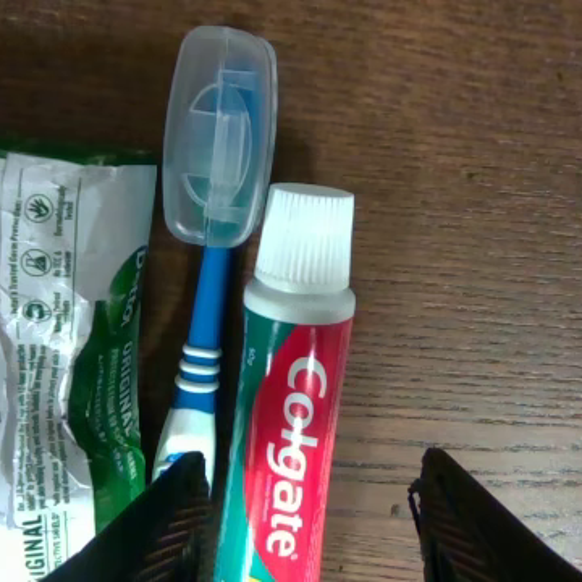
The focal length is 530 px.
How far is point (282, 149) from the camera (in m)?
0.11
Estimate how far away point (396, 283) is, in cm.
11.5
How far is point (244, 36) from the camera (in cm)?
8.7
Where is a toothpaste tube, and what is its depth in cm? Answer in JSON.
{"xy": [301, 301], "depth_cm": 9.4}
